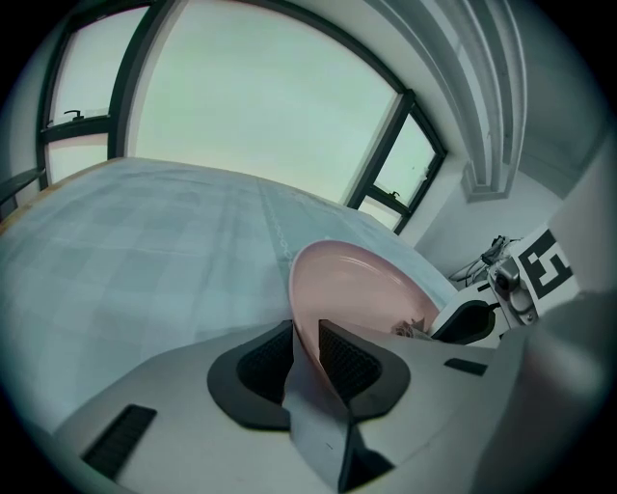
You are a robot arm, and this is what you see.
Which of the spot at (281, 176) and the spot at (284, 296) is at the front, depth-wise?
the spot at (284, 296)
Which of the spot at (400, 231) and the spot at (210, 292) is at the front, depth-wise?
the spot at (210, 292)
Which of the spot at (342, 380) and the spot at (270, 184) is at the front, depth-wise?
the spot at (342, 380)
For the log: distance between the spot at (210, 292) and the spot at (342, 380), in cm?
12.8 centimeters
Depth estimate for the spot at (300, 165), please. Report lengths in cm.
90.2 centimeters
Tell me how far it is between the spot at (270, 184) and the spot at (300, 165). Report lengths in cm.
48.8 centimeters
dist the spot at (284, 296) to the spot at (400, 231), in cm?
185.8 centimeters
